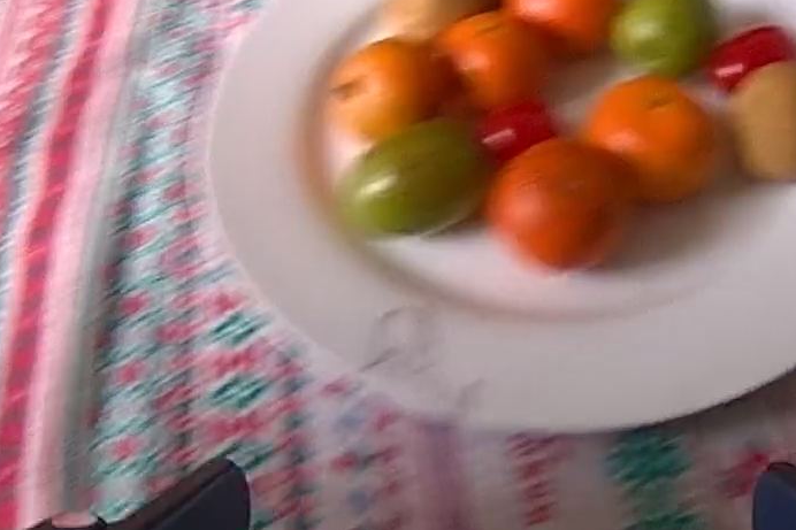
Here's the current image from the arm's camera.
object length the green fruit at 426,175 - 3.8cm
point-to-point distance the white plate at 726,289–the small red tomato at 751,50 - 7.3cm
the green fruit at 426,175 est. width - 2.6cm
